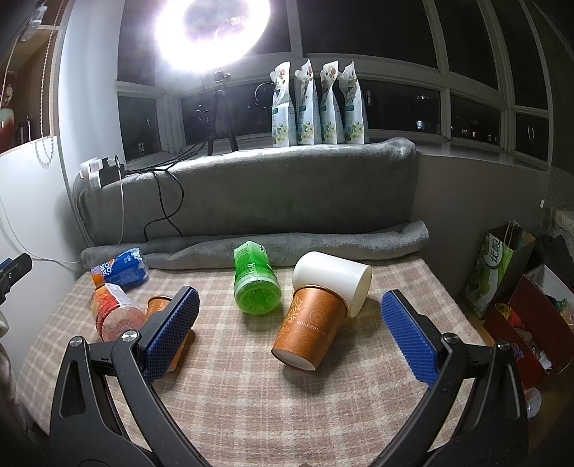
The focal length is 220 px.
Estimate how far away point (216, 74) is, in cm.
40.0
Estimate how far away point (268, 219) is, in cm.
42.3
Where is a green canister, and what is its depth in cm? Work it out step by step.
Position in the image: (255, 287)
Edges: (234, 286), (273, 271)
Apparent size = √((273 − 234)² + (286 − 271)²) = 42 px
Physical size ≈ 5.8 cm
Depth = focal length × physical size ÷ apparent size = 220 × 5.8 ÷ 42 = 30.4 cm
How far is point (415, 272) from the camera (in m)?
0.34
